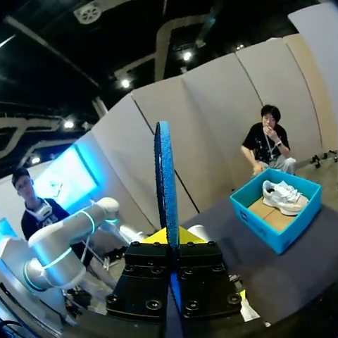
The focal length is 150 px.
(1) From the camera, how far is the point at (225, 236)?
[a] 0.44 metres [b] 0.65 metres
Solution: [b]
(2) Can you measure the point at (225, 236) to the point at (260, 130)?
[a] 4.13 metres [b] 1.86 metres [c] 2.77 metres [d] 1.25 metres
Solution: [d]
(3) Of the point at (263, 132) and the point at (77, 196), which sits deeper in the scene?
[a] the point at (77, 196) [b] the point at (263, 132)
Solution: [a]
(4) Which is closer to the camera if you compare the point at (245, 236) and the point at (87, 98)?
[a] the point at (87, 98) [b] the point at (245, 236)
Solution: [b]
(5) From this vantage point, how far off is the point at (191, 89)?
[a] 3.09 metres [b] 0.92 metres [c] 1.69 metres
Solution: [c]
(6) Tell me how far into the scene the point at (260, 130) sits, measured from the camera.
[a] 1.35 metres [b] 0.29 metres [c] 0.63 metres
Solution: [a]
(7) Give the 3D distance separating the point at (77, 196) and the point at (191, 89).
[a] 4.27 metres [b] 2.97 metres [c] 6.14 metres [d] 2.06 metres
Solution: [d]
